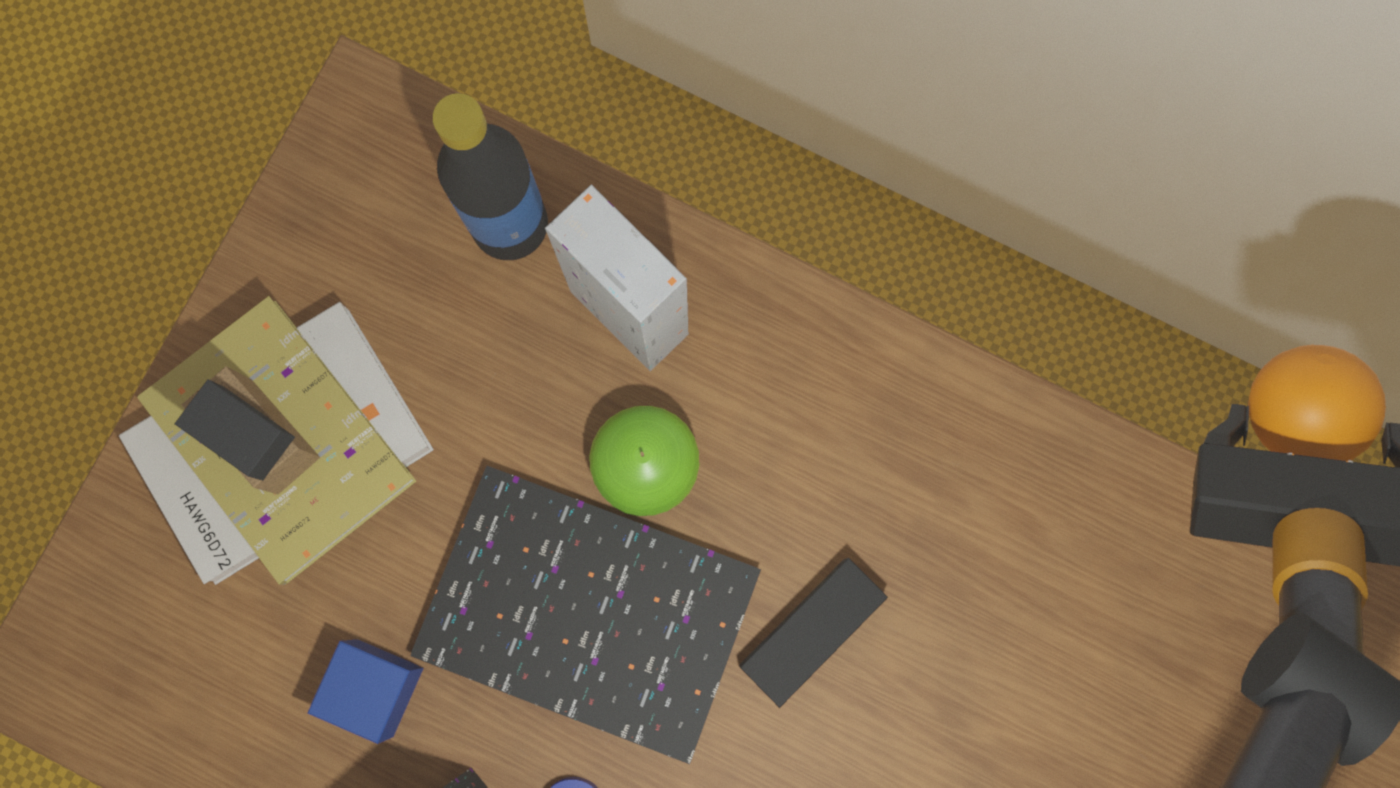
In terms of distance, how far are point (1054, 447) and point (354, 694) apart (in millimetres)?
538

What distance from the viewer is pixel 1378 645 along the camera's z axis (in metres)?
1.015

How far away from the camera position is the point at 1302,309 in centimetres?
154.4

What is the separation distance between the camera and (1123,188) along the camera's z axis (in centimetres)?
147.3

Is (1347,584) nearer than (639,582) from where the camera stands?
Yes

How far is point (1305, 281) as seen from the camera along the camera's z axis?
4.830 feet

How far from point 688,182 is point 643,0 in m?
0.273

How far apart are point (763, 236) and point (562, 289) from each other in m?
0.783

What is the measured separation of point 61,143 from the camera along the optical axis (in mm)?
1822

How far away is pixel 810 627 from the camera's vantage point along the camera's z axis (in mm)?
979

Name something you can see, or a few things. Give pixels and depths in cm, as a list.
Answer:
- block (813, 632): 97.8 cm

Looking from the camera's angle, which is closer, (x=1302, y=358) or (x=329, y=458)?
(x=1302, y=358)

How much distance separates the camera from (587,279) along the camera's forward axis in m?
0.909

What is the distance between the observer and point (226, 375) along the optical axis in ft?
3.096

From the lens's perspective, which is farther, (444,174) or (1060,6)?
(1060,6)

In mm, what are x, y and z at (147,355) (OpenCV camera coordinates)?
(-711, -50, 1779)

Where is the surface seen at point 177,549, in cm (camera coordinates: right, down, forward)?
(-38.7, 11.5, 102.4)

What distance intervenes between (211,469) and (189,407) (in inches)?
3.87
